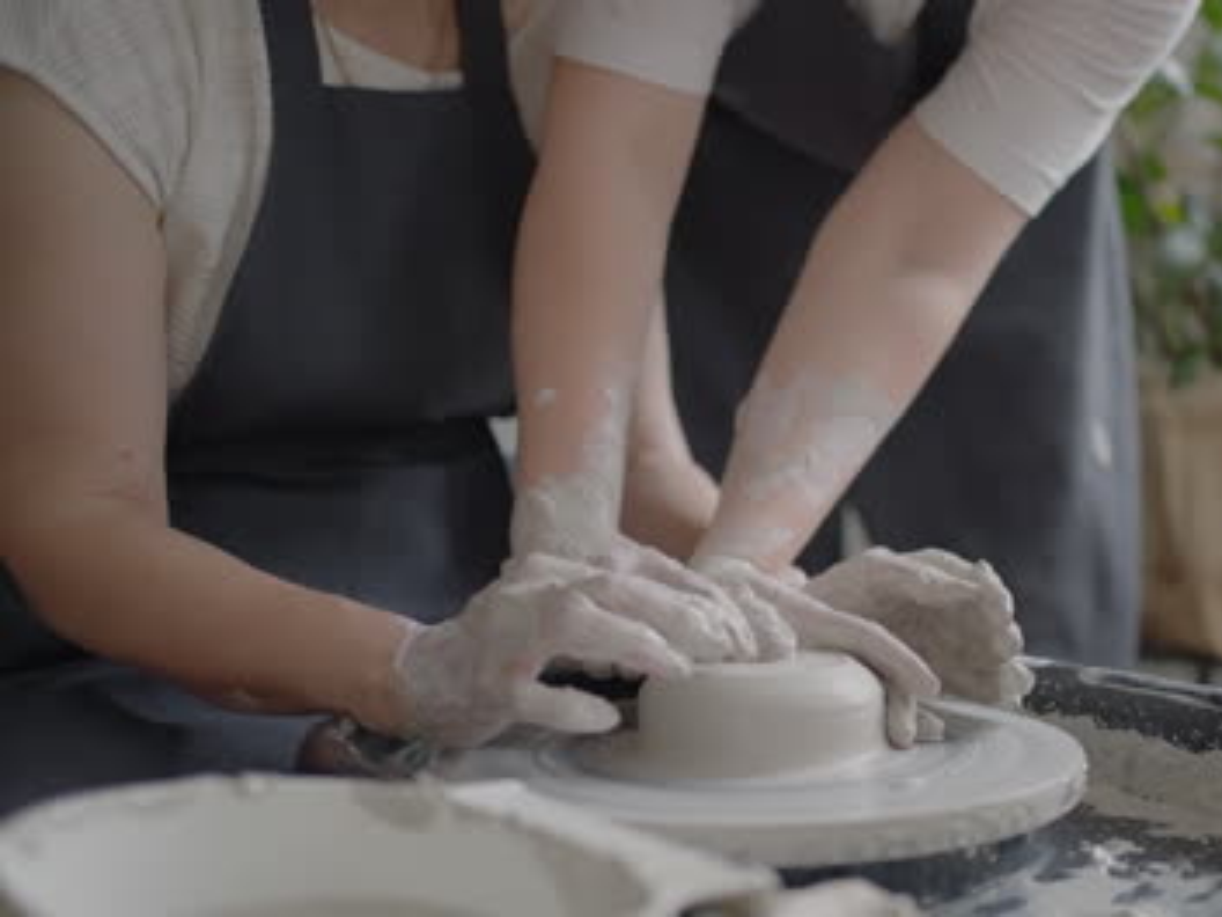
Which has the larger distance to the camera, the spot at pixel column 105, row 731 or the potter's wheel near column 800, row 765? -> It's the spot at pixel column 105, row 731.
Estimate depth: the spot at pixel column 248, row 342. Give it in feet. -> About 5.6ft.
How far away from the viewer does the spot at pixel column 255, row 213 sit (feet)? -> 5.5ft.
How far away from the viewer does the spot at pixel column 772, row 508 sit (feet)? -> Its depth is about 5.4ft.
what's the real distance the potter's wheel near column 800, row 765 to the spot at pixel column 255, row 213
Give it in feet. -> They're about 1.8ft apart.
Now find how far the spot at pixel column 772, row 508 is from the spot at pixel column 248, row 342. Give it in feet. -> Best guess: 1.1ft.
